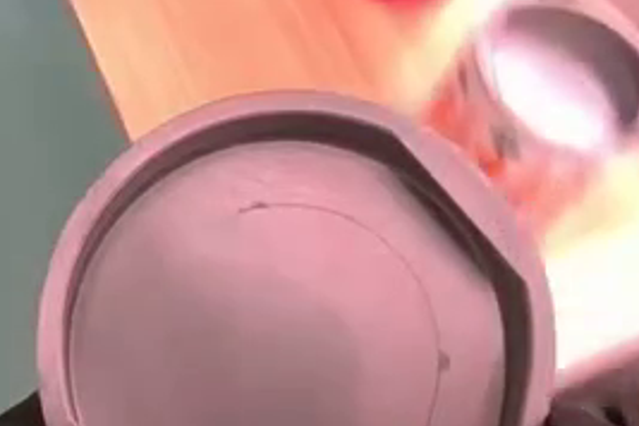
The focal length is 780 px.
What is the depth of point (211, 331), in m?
0.097
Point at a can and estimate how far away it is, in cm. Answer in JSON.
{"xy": [544, 106], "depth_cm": 24.4}
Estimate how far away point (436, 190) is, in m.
0.098
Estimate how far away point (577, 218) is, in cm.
28.9
